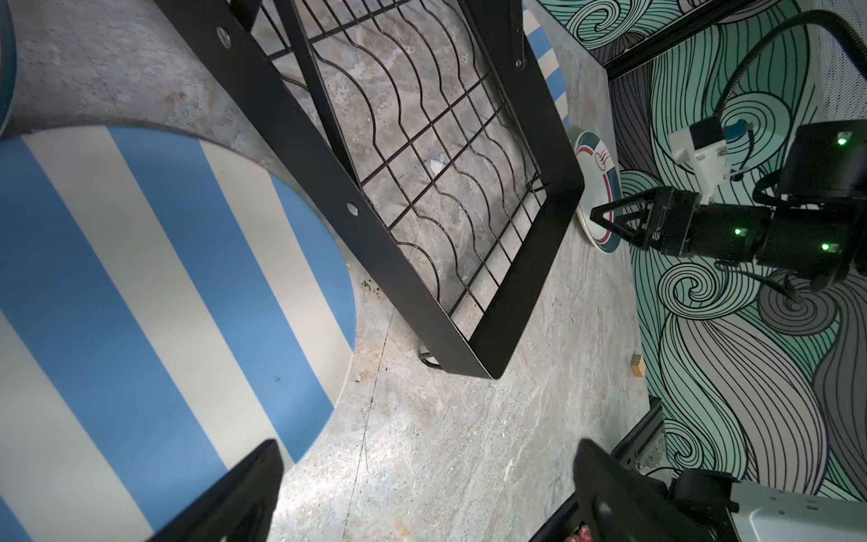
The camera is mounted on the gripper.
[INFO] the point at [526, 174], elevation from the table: 0.7 inches
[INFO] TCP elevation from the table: 5.6 inches
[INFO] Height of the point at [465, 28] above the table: 0.8 inches
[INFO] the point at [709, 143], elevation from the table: 7.0 inches
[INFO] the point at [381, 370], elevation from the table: 0.0 inches
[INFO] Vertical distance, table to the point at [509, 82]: 1.5 inches
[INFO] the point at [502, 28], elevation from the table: 2.1 inches
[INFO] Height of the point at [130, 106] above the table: 0.0 inches
